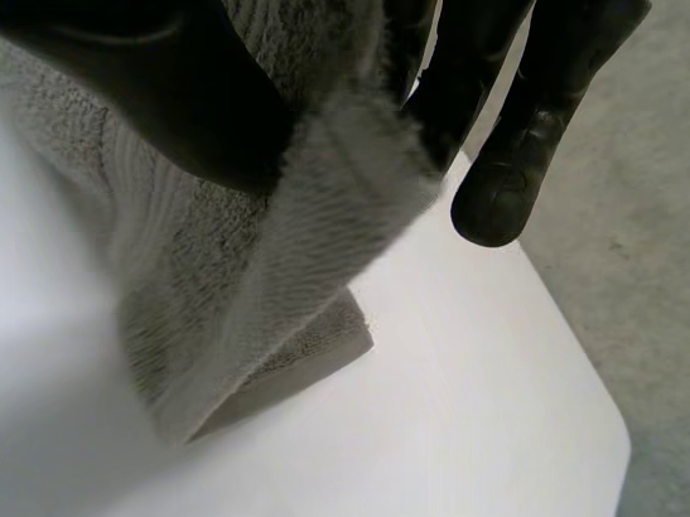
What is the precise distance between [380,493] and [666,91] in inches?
21.95

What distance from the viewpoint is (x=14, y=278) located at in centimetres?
23.0

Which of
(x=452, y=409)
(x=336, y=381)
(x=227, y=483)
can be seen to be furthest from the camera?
(x=452, y=409)

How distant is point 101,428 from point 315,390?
13.3 cm

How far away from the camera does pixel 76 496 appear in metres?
0.215

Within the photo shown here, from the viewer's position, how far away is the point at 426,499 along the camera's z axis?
351 mm

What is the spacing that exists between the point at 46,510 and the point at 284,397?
13.4 centimetres

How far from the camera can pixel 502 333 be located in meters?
0.541

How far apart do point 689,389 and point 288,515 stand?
0.588m

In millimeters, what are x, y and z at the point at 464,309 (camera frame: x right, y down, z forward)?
(121, 51, 506)

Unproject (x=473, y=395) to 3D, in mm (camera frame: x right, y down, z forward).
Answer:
(114, 121, 444)

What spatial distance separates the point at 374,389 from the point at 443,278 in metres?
0.184

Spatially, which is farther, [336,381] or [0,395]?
[336,381]

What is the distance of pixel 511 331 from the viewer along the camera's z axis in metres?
0.561

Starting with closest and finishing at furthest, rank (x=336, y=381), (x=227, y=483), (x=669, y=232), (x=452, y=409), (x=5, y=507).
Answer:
1. (x=5, y=507)
2. (x=227, y=483)
3. (x=336, y=381)
4. (x=452, y=409)
5. (x=669, y=232)

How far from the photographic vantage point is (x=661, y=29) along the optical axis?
56.9cm

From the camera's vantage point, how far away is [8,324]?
22.1 centimetres

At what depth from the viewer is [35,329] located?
22.7 centimetres

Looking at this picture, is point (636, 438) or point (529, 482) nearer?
point (529, 482)

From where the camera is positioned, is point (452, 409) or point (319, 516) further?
point (452, 409)

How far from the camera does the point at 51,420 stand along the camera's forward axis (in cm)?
21.9

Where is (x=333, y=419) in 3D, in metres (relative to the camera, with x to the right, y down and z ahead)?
(-0.007, 0.104, 0.324)

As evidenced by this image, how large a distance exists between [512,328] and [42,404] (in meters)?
0.476
